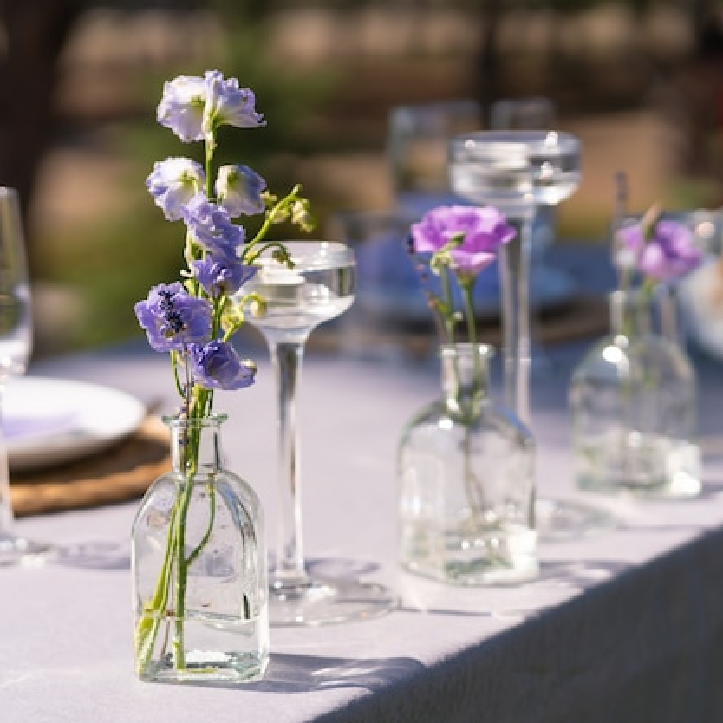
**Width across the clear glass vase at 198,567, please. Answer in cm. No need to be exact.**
About 6 cm

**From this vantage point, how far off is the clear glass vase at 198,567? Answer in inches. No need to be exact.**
About 52 in

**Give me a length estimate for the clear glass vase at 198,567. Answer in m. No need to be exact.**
About 0.12 m

